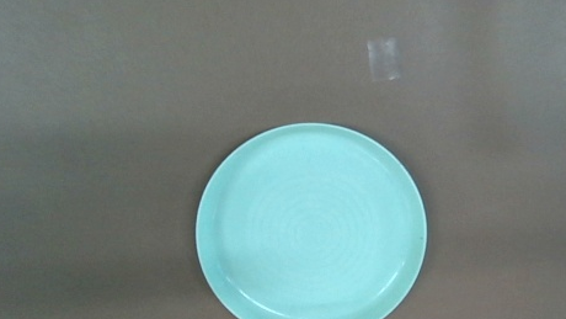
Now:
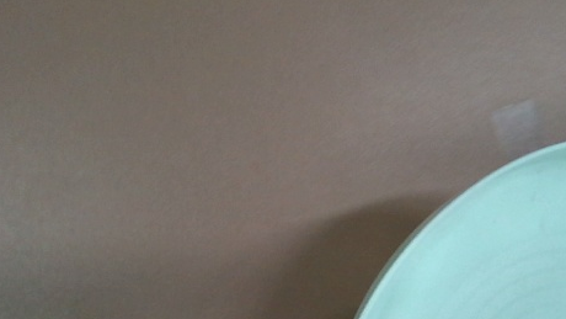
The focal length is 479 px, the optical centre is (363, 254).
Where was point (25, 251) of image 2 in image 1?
[48, 56]
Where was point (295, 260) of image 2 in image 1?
[214, 103]
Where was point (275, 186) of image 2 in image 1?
[208, 52]
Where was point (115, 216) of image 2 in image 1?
[105, 47]
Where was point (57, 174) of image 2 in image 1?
[73, 11]
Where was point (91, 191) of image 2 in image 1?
[93, 28]
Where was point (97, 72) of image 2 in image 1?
out of view
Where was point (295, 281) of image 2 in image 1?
[212, 117]
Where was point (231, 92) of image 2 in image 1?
out of view
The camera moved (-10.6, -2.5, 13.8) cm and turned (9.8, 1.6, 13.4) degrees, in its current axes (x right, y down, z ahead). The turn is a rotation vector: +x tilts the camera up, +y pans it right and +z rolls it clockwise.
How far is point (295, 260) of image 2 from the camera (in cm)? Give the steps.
In image 1: (214, 103)
Lens distortion: small
Without the rotation = (214, 103) rotated by (-9.8, -1.6, -13.4) degrees = (183, 226)
Shift in x = 183 - 295 = -112 px
Pixels from centre = 183 - 363 = -180 px
Depth = (focal length · move right - pixels from centre · move ahead) / shift = (479 · (-10.6) - (-180) · 13.8) / (-112) = (-5077.4 - (-2484)) / (-112) = -2593.4 / (-112) = 23.2 cm
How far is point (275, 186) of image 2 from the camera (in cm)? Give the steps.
In image 1: (208, 52)
Lens distortion: small
Without the rotation = (208, 52) rotated by (-9.8, -1.6, -13.4) degrees = (169, 181)
Shift in x = 169 - 275 = -106 px
Pixels from centre = 169 - 363 = -194 px
Depth = (focal length · move right - pixels from centre · move ahead) / shift = (479 · (-10.6) - (-194) · 13.8) / (-106) = (-5077.4 - (-2677.2)) / (-106) = -2400.2 / (-106) = 22.6 cm
